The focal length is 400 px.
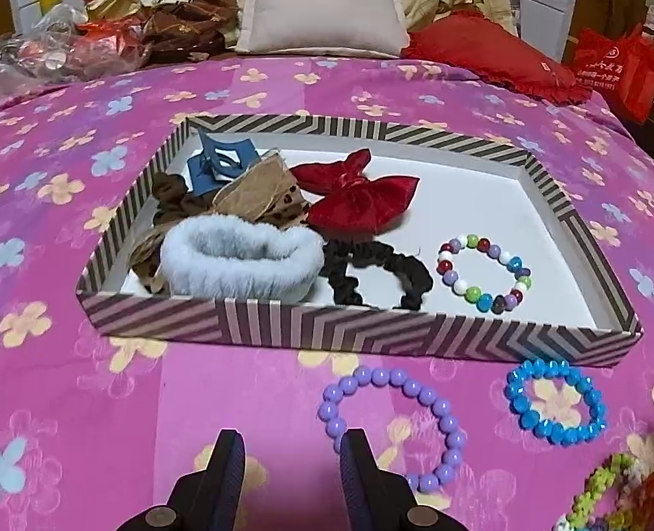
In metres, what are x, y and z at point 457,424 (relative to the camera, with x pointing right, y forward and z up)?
(0.063, 0.172, -0.072)

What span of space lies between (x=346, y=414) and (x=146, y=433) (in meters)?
0.10

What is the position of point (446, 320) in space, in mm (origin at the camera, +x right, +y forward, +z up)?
(56, 181, -24)

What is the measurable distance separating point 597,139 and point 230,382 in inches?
28.09

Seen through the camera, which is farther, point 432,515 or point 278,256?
point 278,256

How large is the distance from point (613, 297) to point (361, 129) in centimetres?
24.8

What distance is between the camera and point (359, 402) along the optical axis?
185 millimetres

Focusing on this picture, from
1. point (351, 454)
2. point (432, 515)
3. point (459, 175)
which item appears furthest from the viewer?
point (459, 175)

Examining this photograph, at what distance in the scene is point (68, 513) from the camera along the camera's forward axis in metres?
0.13

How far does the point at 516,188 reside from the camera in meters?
0.36

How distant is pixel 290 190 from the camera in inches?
10.10

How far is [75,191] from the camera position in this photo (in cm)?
30.9

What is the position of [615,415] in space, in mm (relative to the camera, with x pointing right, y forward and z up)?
(180, 186, -80)

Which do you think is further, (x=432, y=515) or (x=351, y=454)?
(x=351, y=454)

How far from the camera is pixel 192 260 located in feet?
0.57

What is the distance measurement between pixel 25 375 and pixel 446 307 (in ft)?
0.83

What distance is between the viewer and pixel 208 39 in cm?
77.8

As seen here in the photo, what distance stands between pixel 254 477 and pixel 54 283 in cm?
19.3

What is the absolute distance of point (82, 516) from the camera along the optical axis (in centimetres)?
12.7

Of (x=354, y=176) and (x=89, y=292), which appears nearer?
(x=89, y=292)

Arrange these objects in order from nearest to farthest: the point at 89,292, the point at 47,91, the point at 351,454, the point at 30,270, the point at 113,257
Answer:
the point at 351,454
the point at 89,292
the point at 113,257
the point at 30,270
the point at 47,91

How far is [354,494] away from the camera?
8.7 centimetres

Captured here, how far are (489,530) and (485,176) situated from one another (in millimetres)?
313
